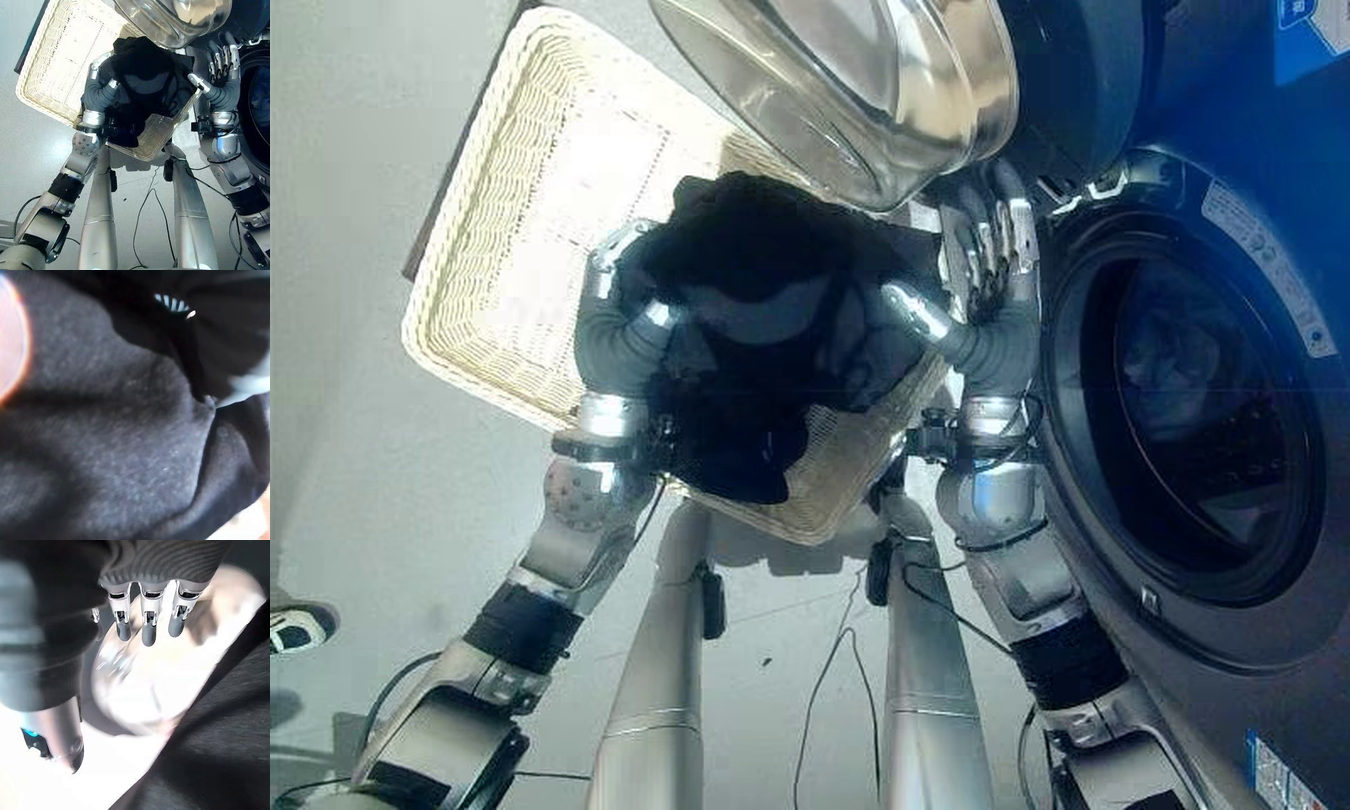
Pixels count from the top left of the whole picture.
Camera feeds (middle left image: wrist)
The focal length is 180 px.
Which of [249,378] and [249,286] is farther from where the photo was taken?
[249,378]

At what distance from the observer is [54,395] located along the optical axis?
0.085m

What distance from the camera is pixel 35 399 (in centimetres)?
8.3

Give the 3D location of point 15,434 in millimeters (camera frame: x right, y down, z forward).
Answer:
(-50, 12, 78)

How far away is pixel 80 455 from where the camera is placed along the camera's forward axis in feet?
0.279

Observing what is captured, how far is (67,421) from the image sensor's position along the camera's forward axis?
84 millimetres

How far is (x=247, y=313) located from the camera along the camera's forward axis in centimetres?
6.6

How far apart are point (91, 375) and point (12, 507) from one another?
63 mm

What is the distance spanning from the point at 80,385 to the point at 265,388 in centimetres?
9.3

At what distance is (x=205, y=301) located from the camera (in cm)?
7.4

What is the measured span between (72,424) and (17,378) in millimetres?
33

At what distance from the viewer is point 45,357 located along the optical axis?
9.2 cm

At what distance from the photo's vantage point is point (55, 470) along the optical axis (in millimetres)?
81

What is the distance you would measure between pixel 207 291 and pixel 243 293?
1.4 cm

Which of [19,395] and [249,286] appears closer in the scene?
[249,286]

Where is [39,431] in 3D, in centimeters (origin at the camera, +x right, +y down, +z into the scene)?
(-4.2, 1.2, 8.1)
